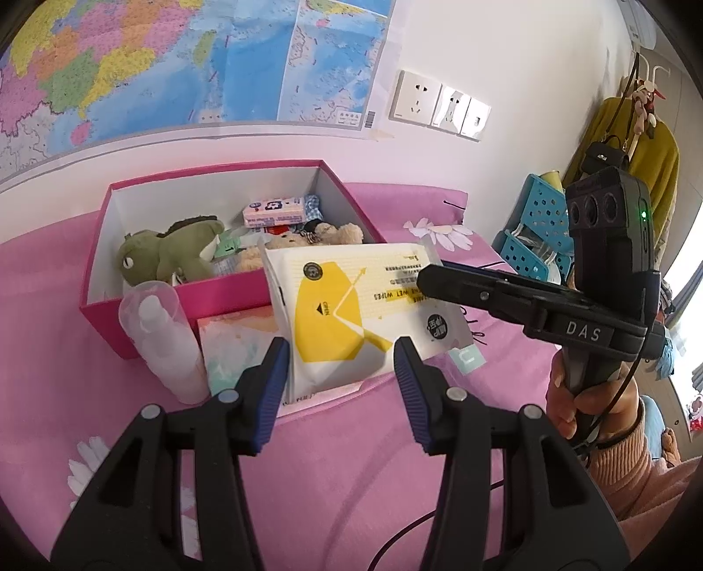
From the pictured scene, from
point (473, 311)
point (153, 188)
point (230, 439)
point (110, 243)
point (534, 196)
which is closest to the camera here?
point (230, 439)

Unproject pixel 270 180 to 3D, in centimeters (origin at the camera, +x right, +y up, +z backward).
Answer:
(-9.1, 12.4, -32.9)

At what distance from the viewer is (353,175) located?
16.79 inches

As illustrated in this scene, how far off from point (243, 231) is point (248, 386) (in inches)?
9.96

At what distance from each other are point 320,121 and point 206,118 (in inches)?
6.23

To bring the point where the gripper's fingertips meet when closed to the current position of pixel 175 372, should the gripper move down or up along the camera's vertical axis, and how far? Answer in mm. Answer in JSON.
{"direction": "down", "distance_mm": 31}

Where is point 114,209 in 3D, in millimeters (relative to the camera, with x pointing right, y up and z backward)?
(-263, 77, -224)

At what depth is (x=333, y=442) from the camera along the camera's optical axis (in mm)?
198

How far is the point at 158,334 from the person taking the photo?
0.444 feet

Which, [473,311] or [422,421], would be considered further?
[473,311]

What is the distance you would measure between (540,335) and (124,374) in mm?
316

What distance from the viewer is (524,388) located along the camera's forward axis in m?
0.266

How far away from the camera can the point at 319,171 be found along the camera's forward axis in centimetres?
34.7

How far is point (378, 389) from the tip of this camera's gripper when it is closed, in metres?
0.141

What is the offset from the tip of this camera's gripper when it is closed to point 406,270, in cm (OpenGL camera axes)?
(4.1, 3.8, -3.3)

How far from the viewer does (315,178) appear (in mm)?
357

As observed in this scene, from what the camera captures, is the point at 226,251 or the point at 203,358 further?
the point at 226,251

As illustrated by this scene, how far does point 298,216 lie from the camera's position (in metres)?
0.309

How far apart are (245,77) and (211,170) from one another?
0.126 metres

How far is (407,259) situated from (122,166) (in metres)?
0.360

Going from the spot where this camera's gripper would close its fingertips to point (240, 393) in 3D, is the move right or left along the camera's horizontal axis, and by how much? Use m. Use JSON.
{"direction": "left", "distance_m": 0.033}

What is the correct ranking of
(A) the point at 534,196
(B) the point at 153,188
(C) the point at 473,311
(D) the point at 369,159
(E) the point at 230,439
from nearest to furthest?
(E) the point at 230,439 → (B) the point at 153,188 → (C) the point at 473,311 → (D) the point at 369,159 → (A) the point at 534,196

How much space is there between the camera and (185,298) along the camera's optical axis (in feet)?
0.578

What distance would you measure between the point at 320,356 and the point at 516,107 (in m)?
0.681

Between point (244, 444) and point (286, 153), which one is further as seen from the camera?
point (286, 153)

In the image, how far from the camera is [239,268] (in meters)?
0.228

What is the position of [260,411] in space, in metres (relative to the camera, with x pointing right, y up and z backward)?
(-0.025, -0.042, -0.073)
